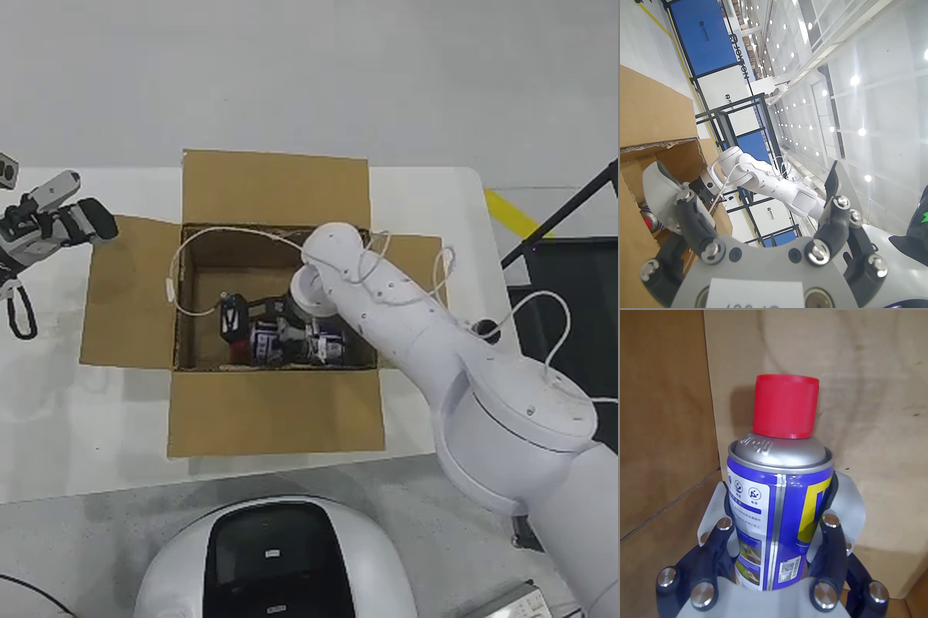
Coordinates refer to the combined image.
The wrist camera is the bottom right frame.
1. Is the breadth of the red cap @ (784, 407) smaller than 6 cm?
yes
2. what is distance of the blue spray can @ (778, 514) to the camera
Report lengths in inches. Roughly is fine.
Close to 3 in.
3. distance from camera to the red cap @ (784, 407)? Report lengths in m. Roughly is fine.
The red cap @ (784, 407) sits about 0.08 m away.
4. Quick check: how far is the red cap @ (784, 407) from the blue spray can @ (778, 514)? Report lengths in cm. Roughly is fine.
Best guess: 5 cm.
